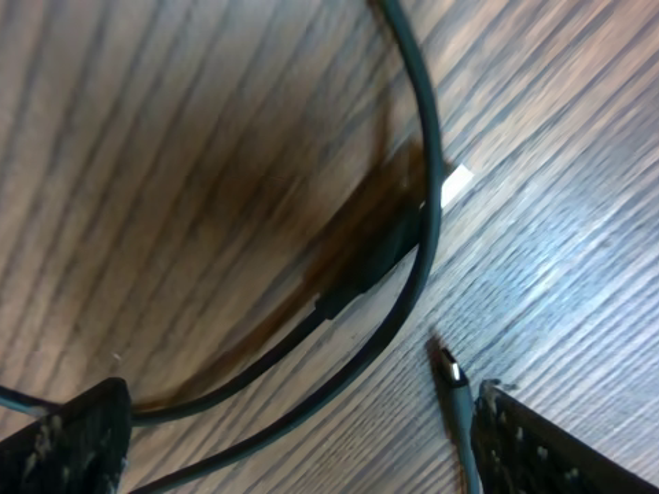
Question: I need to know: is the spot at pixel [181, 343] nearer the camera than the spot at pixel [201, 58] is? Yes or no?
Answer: no

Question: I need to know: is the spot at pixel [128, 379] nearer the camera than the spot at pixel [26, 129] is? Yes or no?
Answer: no

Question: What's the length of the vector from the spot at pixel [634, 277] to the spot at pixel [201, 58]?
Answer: The direct distance between the spot at pixel [634, 277] and the spot at pixel [201, 58] works out to 12.9 centimeters.

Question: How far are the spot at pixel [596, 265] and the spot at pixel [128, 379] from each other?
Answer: The straight-line distance between the spot at pixel [596, 265] and the spot at pixel [128, 379] is 13.8 centimeters.

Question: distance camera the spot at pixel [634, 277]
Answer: The spot at pixel [634, 277] is at a depth of 12.8 centimeters.

